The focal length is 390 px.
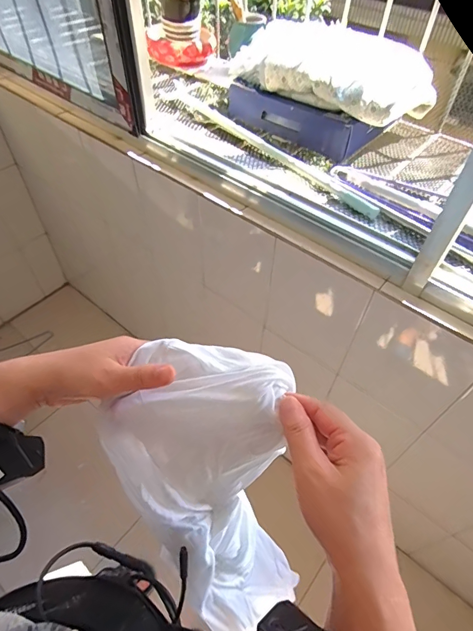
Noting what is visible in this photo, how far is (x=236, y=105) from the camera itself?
40.24 inches

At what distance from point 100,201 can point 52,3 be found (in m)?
0.765

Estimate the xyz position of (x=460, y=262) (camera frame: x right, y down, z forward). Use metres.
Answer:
(0.393, -0.093, 0.677)

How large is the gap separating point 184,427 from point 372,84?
2.859 feet

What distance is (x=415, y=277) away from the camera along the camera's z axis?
0.596 meters

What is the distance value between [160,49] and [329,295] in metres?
1.007

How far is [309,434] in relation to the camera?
261mm

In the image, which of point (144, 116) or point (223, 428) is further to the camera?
point (144, 116)

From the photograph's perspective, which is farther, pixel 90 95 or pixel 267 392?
pixel 90 95

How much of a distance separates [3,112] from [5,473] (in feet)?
3.967

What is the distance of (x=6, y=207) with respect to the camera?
53.43 inches

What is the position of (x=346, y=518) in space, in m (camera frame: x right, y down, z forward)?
(0.065, 0.120, 0.228)

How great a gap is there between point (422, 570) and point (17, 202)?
67.75 inches

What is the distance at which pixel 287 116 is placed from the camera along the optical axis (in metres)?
0.951

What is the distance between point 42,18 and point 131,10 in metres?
0.306

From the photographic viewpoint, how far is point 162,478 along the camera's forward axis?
0.387 metres

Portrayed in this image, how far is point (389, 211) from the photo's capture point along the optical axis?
76.1cm

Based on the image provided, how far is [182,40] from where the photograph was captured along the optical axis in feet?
3.893

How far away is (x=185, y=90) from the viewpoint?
1098 millimetres

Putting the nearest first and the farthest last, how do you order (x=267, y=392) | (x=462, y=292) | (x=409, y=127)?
(x=267, y=392)
(x=462, y=292)
(x=409, y=127)

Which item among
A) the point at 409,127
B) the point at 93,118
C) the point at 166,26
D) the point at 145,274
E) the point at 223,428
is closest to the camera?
the point at 223,428

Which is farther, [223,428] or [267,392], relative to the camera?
[223,428]

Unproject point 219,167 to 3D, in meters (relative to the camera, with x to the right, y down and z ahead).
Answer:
(-0.035, -0.303, 0.792)
